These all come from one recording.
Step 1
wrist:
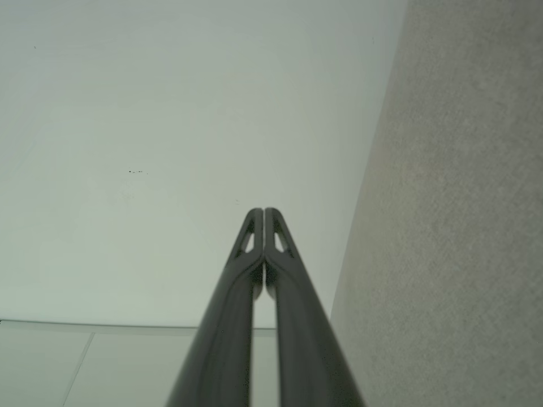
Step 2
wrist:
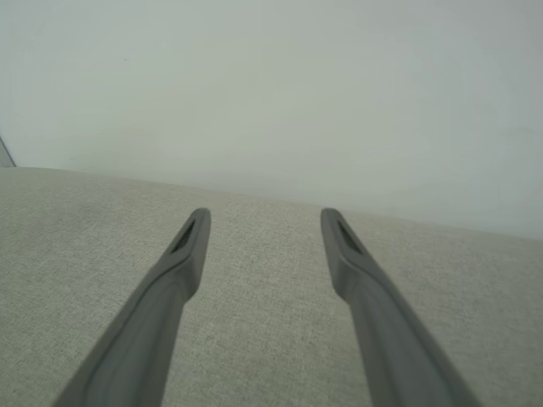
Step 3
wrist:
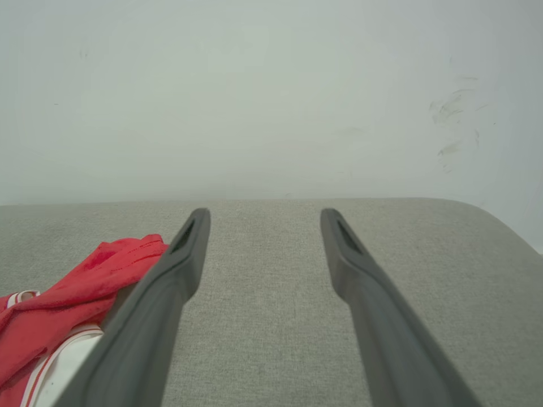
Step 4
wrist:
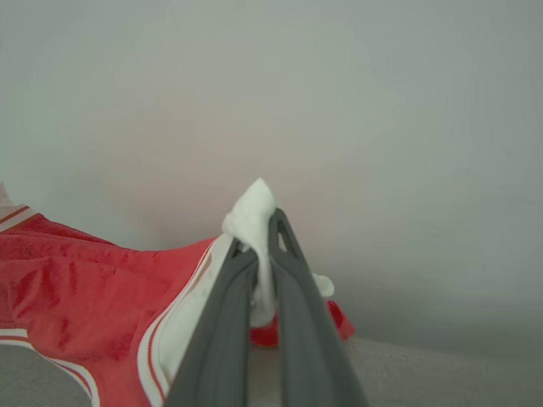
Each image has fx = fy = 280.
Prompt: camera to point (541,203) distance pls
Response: ~26.7 centimetres.

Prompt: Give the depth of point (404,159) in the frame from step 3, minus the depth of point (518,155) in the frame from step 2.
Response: 21.9 centimetres.

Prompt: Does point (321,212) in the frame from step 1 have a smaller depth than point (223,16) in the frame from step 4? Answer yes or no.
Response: No.

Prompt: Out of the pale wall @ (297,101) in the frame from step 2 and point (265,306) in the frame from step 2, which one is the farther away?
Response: The pale wall @ (297,101) in the frame from step 2.

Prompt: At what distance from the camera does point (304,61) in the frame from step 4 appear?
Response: ~22.9 centimetres.

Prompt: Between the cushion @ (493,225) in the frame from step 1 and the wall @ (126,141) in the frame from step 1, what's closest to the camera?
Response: The cushion.

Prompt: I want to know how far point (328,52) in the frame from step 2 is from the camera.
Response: ~39.9 centimetres.

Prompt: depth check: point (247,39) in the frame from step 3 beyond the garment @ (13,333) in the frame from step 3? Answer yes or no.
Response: Yes.

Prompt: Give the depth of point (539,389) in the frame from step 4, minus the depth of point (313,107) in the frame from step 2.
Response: -21.6 centimetres.

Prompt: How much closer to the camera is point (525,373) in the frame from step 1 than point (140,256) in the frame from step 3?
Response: 14.7 centimetres.

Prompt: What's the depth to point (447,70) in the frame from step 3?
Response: ~52.2 centimetres.

